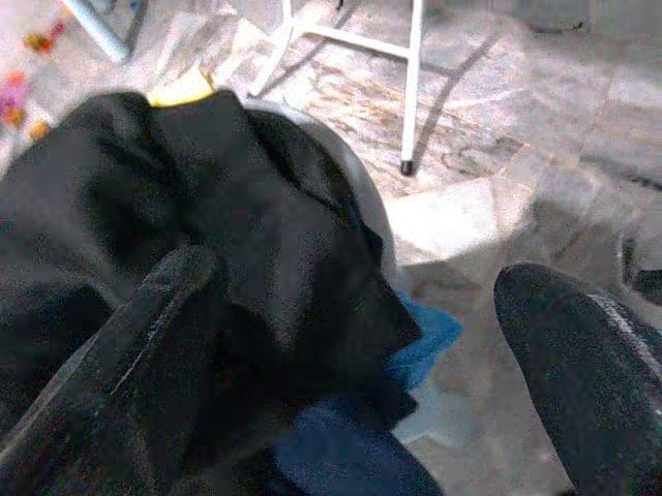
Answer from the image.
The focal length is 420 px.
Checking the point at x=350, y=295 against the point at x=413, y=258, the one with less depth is the point at x=350, y=295.
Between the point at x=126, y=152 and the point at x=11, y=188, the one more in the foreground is the point at x=11, y=188.
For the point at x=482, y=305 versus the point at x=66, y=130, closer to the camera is the point at x=66, y=130.
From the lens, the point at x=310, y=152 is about 22 centimetres away.
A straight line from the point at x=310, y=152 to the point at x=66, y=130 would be 11 centimetres long.
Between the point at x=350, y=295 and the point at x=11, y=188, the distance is 12 centimetres.
